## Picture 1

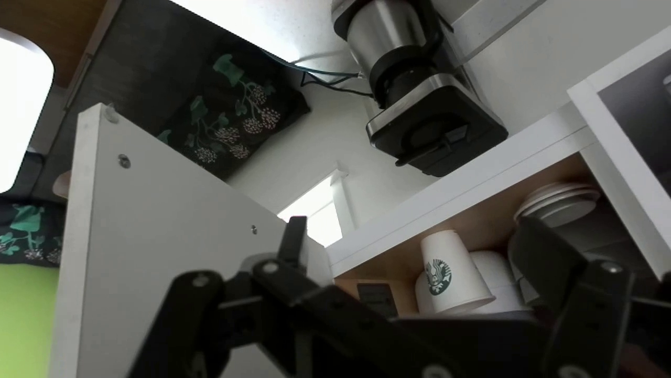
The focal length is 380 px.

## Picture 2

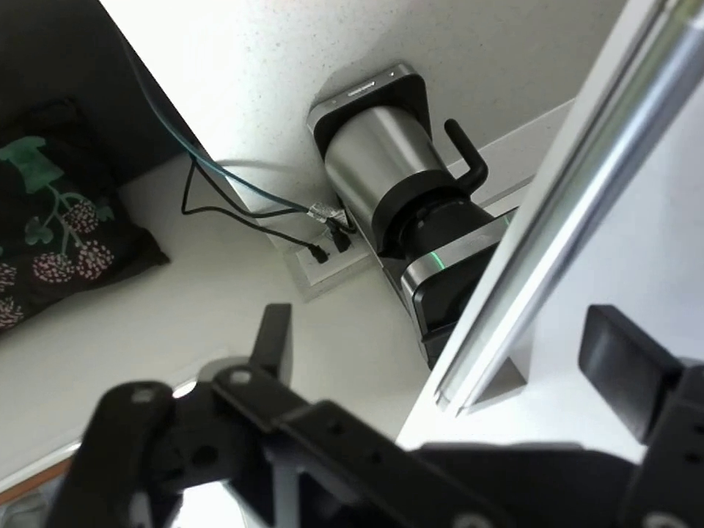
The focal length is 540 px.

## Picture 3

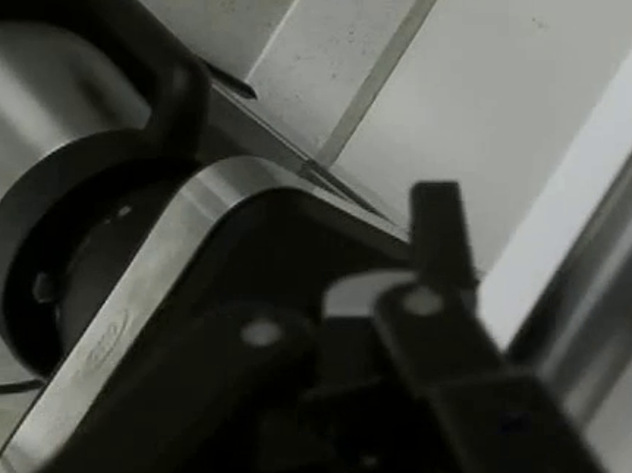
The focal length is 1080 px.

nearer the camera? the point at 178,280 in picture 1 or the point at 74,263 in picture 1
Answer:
the point at 178,280 in picture 1
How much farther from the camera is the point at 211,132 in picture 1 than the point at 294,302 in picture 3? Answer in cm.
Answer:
92.2 cm
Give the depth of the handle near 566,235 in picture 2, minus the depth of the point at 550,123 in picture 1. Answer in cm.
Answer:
-24.6 cm
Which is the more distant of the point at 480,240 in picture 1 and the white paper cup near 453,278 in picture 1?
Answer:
the point at 480,240 in picture 1
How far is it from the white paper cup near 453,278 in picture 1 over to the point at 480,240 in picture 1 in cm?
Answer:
~13.2 cm
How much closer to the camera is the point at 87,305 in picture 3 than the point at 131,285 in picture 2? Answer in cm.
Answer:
58.1 cm
